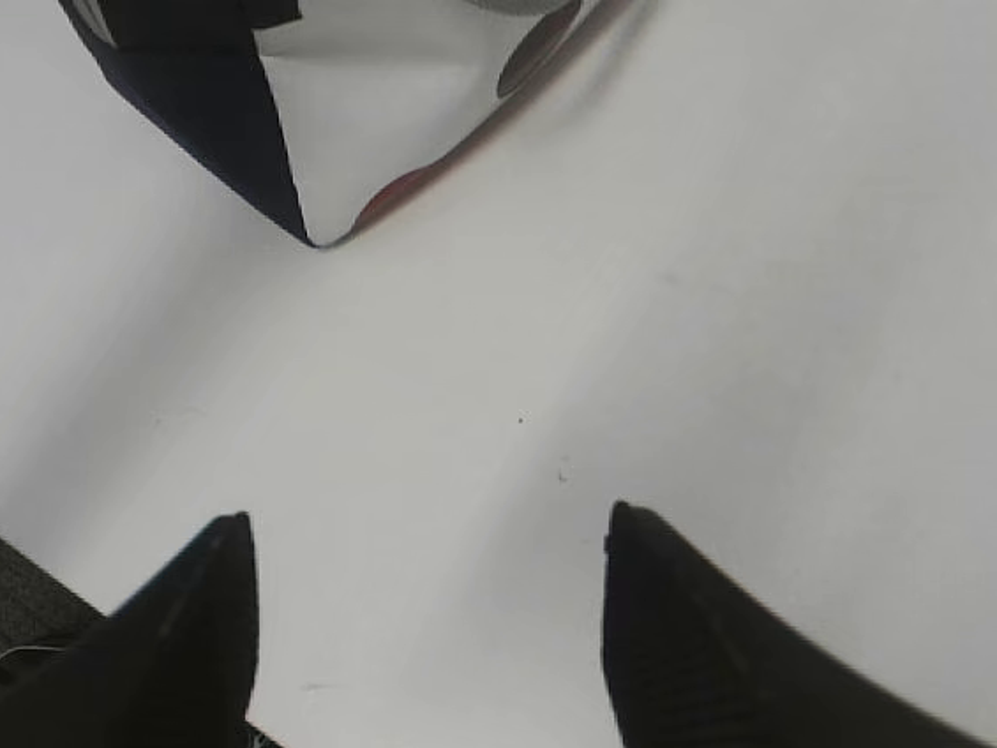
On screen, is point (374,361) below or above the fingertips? above
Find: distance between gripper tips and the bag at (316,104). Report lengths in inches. 9.4 inches
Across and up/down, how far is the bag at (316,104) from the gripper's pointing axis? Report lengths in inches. 1.4 inches left and 1.5 inches up
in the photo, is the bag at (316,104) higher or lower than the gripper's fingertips higher
